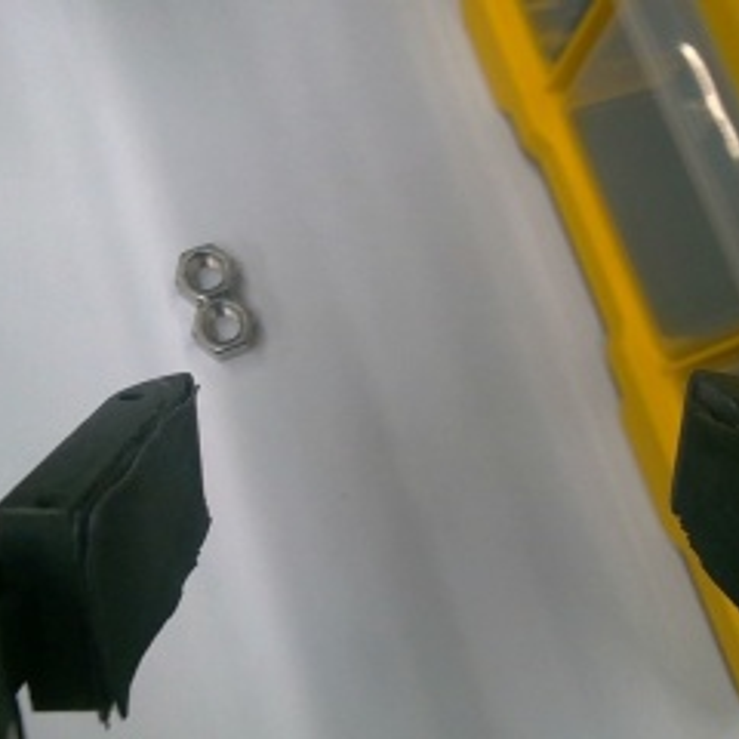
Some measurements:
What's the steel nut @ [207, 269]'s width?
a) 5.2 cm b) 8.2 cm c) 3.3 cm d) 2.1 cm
d
